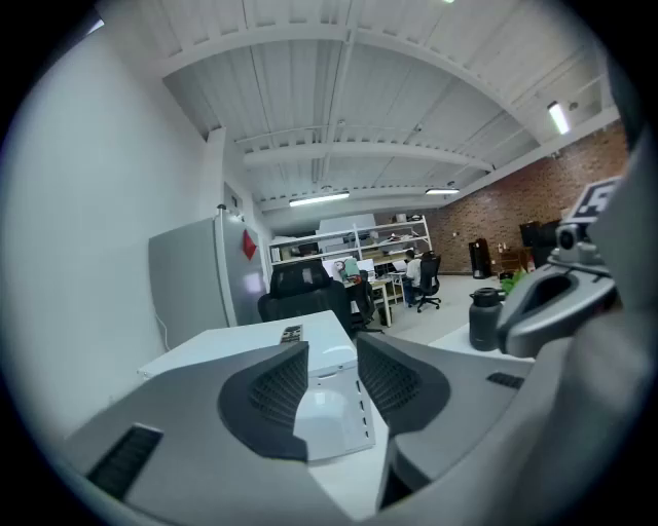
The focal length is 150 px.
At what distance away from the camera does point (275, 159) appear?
1890mm

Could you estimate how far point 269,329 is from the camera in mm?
392

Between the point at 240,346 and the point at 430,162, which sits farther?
the point at 430,162

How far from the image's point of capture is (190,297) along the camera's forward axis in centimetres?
58.3

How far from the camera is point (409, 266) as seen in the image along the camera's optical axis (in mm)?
2809

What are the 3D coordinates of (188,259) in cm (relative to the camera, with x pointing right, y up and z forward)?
(-68.9, 0.5, 59.5)

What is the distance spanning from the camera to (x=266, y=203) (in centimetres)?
333.5

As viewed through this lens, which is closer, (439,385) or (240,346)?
(439,385)

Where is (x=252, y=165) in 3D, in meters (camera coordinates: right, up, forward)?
(-1.123, 1.360, 1.877)

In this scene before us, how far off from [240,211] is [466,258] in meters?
6.083

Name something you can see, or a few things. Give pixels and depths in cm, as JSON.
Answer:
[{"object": "remote", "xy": [293, 334], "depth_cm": 33.2}]

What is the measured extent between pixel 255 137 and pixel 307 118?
0.693 meters

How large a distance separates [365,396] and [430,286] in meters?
2.948

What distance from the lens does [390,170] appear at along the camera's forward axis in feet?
9.561

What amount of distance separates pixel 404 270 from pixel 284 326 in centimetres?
335.4

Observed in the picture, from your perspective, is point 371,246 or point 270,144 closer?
point 270,144

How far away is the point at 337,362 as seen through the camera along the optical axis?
201 mm

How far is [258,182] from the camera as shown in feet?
8.311
